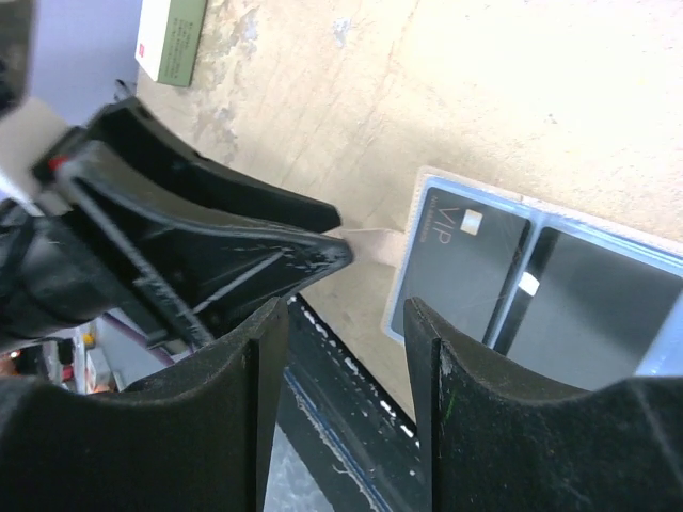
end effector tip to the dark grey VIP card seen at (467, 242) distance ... 8.6 centimeters
